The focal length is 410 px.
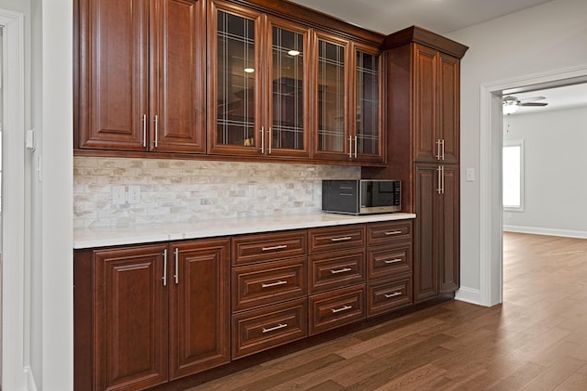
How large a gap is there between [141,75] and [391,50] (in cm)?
226

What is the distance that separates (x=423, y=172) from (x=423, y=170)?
0.02 m

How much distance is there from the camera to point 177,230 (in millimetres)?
2314

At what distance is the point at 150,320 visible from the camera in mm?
2158

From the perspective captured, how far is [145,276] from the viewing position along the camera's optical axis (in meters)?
2.12

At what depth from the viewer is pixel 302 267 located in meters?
2.79

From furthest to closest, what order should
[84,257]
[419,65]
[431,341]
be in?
[419,65] → [431,341] → [84,257]

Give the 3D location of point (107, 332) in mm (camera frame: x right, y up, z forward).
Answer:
(-909, -667, 2018)

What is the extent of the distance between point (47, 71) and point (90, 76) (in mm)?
315

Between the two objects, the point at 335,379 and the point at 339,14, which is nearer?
the point at 335,379

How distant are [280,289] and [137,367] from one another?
37.1 inches

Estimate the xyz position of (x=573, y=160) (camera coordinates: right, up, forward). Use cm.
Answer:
(551, 69, 810)

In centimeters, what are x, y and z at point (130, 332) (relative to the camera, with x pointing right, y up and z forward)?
(-82, -69, 209)

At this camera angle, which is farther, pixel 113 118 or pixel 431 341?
pixel 431 341

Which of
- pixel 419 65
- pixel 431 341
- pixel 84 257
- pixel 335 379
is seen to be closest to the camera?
pixel 84 257

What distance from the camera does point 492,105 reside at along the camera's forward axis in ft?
12.6

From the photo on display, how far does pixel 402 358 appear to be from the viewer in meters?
2.72

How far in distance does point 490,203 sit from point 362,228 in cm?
149

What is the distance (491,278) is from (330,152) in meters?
2.00

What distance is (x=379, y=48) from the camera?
3649 mm

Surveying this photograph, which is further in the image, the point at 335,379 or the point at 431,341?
the point at 431,341

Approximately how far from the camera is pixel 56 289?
1.86 m

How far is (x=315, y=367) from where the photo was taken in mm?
2592
